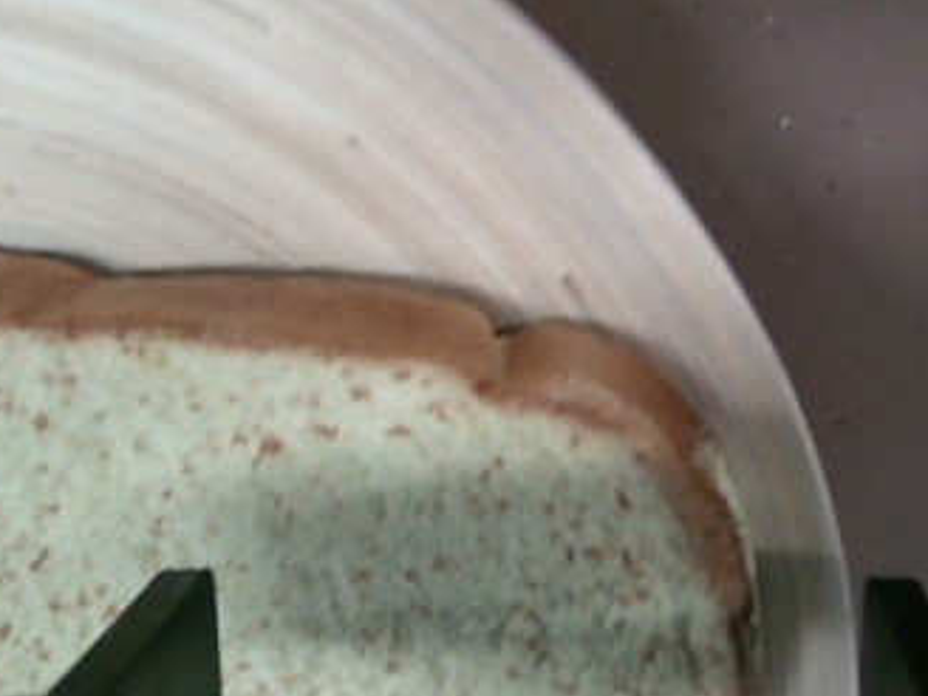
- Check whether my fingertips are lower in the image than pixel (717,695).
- no
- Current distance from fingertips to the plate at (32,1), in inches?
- 4.5 in
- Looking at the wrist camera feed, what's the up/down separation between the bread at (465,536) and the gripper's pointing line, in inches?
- up 0.6 in
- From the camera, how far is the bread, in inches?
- 6.0 in
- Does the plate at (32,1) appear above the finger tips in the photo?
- yes
